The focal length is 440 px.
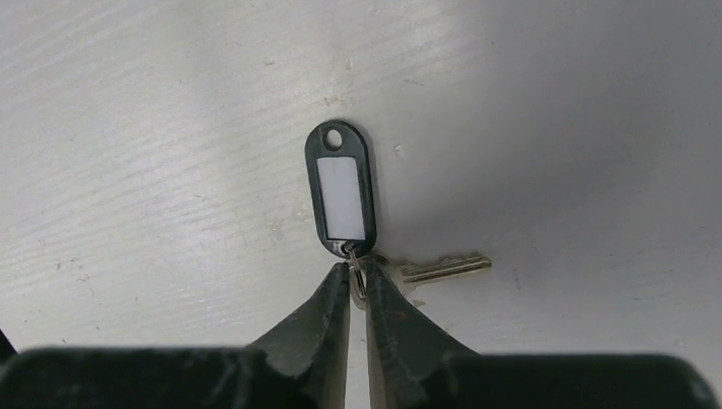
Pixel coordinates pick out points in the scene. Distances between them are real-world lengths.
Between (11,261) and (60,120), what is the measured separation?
91mm

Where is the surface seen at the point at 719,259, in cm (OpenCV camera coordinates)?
(10.7, 1.7, 12.9)

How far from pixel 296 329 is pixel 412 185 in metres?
0.072

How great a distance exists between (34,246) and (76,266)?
0.077 feet

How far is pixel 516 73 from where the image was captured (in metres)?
0.125

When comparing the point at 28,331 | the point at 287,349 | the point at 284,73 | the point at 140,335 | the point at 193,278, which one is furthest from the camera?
the point at 28,331

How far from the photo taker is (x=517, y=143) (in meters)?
0.132

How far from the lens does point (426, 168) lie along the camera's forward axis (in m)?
0.142

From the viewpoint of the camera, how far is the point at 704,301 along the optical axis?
13.4 centimetres

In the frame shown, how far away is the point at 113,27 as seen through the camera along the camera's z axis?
0.152m

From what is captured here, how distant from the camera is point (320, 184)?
0.153 meters

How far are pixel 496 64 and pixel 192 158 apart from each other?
11.0 centimetres

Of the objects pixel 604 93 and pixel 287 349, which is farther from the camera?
pixel 604 93

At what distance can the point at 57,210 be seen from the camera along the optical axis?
191 mm

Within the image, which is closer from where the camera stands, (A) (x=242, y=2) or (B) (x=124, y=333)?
(A) (x=242, y=2)

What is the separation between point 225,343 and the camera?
0.195 m

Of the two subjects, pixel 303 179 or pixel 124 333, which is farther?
pixel 124 333

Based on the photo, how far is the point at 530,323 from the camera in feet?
0.500

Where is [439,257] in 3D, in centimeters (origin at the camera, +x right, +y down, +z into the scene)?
(2.7, 1.9, 15.2)

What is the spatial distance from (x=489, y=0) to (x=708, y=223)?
0.295 feet

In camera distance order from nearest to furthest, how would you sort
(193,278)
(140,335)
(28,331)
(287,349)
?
1. (287,349)
2. (193,278)
3. (140,335)
4. (28,331)

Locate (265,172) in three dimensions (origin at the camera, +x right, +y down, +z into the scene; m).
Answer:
(-0.034, -0.011, 0.158)

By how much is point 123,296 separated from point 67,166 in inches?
2.48
